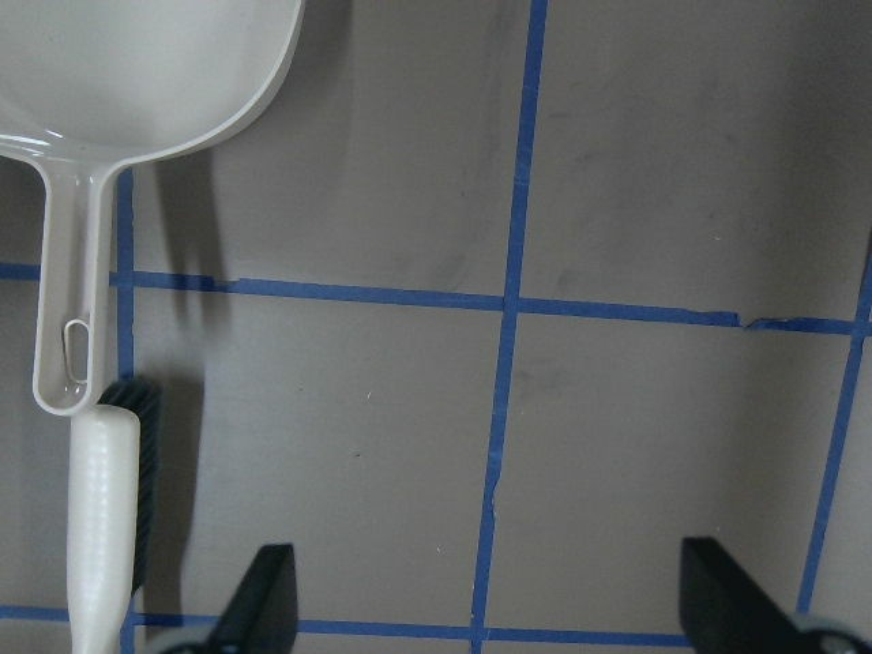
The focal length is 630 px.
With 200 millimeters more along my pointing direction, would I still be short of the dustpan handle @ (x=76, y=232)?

No

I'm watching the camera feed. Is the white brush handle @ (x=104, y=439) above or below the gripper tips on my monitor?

Above

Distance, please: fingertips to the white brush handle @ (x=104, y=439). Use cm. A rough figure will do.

27

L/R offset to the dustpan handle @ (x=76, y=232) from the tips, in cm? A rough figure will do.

19 left

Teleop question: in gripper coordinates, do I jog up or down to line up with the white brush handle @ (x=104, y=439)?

down

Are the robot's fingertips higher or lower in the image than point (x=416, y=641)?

Higher

